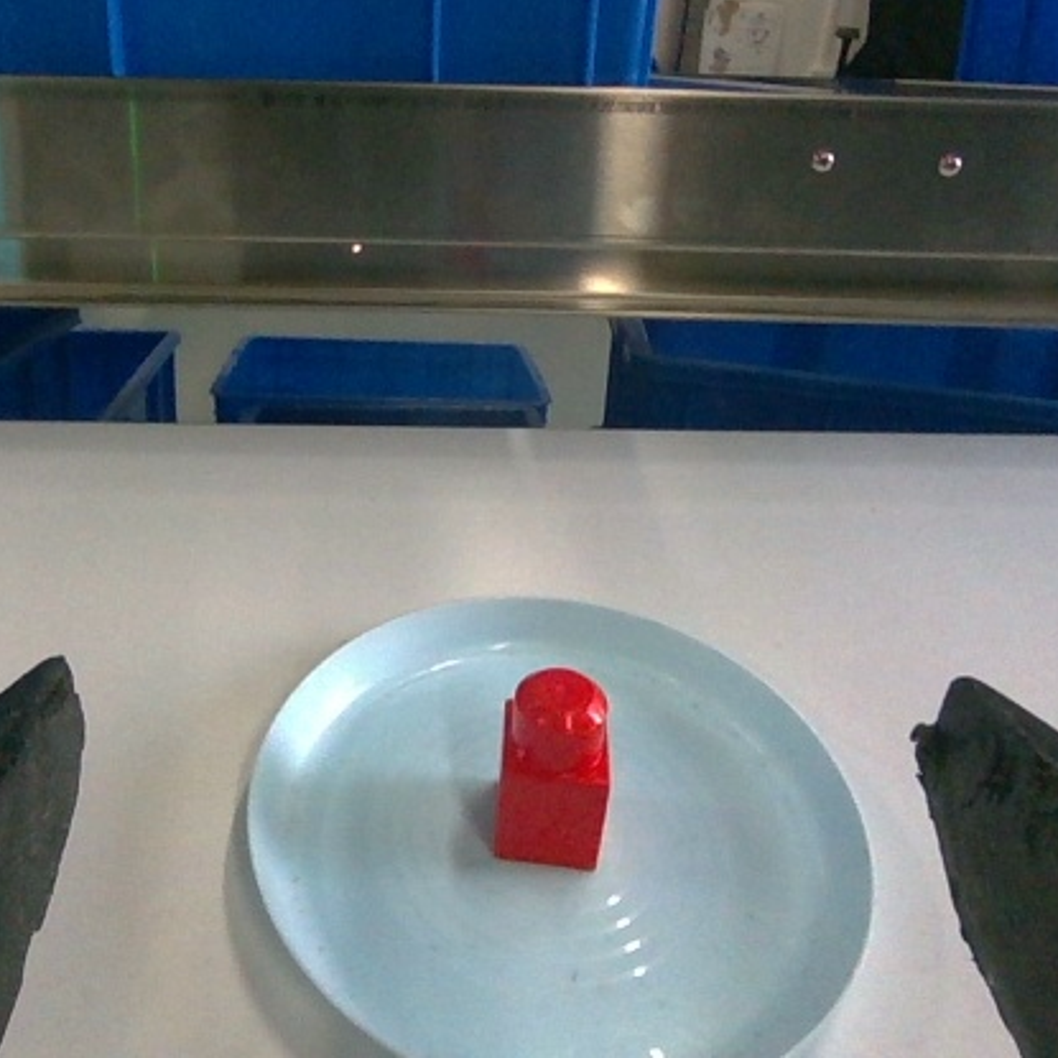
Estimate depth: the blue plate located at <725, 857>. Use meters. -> The camera is 0.307 meters from the blue plate located at <725, 857>.
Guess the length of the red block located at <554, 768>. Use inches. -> 2.4 inches, roughly.
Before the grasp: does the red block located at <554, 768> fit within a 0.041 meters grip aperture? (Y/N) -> Y
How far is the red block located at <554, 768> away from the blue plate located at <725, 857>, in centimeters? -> 6.5 centimeters
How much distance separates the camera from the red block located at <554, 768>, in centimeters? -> The camera is 29.0 centimeters from the red block located at <554, 768>.
